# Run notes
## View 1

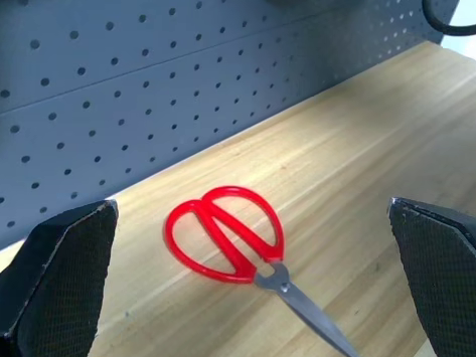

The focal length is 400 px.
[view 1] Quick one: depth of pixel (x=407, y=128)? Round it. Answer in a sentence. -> The depth is 44 cm.
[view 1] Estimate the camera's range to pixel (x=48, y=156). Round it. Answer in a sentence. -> That's 28 cm.
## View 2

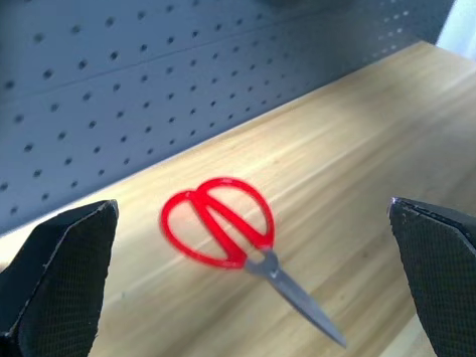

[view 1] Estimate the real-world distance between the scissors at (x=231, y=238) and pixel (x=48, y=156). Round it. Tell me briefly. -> 15 cm
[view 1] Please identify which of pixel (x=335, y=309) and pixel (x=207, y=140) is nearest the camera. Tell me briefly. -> Looks like pixel (x=335, y=309).
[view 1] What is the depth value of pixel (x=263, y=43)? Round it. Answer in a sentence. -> The depth is 36 cm.
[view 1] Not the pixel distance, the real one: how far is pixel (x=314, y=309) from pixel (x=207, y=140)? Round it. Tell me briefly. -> roughly 19 cm
